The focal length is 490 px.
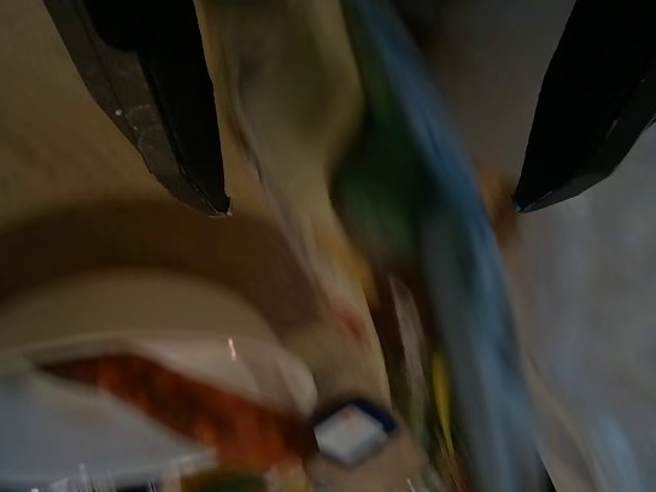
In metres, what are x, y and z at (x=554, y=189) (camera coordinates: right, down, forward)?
(0.042, -0.010, 0.090)

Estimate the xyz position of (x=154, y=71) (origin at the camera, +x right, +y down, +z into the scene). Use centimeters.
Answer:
(-2.2, -2.2, 6.2)

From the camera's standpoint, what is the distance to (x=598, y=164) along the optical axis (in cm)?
7.9

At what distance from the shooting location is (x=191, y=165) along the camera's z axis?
0.260ft

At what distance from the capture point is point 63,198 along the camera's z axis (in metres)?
0.177

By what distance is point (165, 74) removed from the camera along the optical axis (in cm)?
6.5

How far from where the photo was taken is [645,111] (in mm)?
69

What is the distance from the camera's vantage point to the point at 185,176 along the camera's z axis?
0.080 meters

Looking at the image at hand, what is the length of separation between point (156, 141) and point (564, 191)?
0.070 m

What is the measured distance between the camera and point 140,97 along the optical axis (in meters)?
0.064

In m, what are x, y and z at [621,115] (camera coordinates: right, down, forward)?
(0.042, -0.019, 0.070)

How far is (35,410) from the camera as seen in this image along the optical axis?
0.818 feet

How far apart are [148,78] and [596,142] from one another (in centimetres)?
6.6

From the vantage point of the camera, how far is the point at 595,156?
7.7 cm
